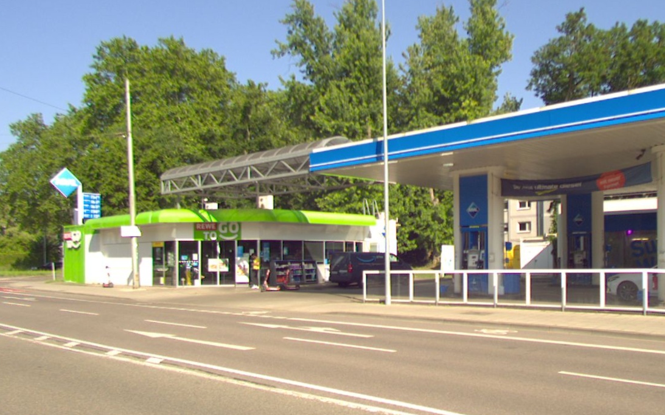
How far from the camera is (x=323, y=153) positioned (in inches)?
906

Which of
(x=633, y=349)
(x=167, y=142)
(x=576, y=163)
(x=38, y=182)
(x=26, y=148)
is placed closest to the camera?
(x=633, y=349)

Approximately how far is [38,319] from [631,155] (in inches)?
736

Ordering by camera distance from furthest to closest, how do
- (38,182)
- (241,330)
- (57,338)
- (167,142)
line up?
1. (38,182)
2. (167,142)
3. (241,330)
4. (57,338)

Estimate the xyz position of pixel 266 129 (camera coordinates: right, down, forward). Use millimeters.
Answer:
(-6457, -7468, 62109)

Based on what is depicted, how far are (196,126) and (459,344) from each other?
54674 millimetres

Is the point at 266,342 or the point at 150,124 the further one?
the point at 150,124

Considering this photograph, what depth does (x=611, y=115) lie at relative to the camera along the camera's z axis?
14946 mm

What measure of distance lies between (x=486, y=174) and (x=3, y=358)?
54.2 ft

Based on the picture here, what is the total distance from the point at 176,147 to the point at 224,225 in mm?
27569

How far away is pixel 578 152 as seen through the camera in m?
19.2

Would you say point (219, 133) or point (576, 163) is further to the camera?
point (219, 133)

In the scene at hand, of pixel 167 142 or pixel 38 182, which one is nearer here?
pixel 167 142

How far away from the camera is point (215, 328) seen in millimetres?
13997

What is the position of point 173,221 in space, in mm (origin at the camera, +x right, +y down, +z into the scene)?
(-7872, 726, 31333)

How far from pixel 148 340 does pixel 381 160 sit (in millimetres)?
11419

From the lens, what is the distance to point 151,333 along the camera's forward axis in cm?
1290

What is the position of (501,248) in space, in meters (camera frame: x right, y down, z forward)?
(6.16, 1.45, 21.52)

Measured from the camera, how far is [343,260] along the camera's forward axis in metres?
31.7

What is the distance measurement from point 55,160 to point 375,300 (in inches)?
2358

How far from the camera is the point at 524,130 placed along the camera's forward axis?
55.0ft

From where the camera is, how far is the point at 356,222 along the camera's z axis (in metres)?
35.6

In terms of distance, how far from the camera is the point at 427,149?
1933 cm
